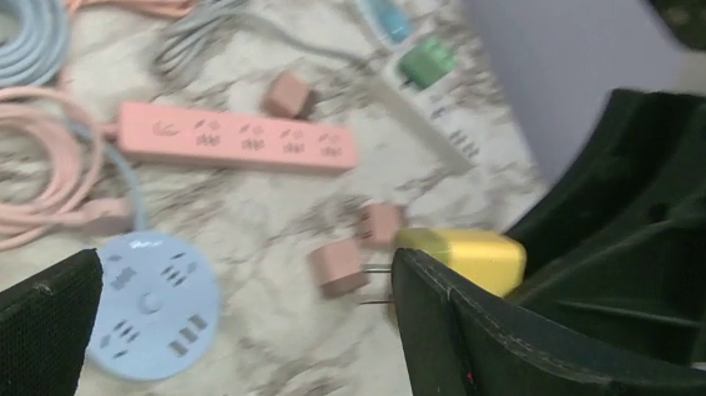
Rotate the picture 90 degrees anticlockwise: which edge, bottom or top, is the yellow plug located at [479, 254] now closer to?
top
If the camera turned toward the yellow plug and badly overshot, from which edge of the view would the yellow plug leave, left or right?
left
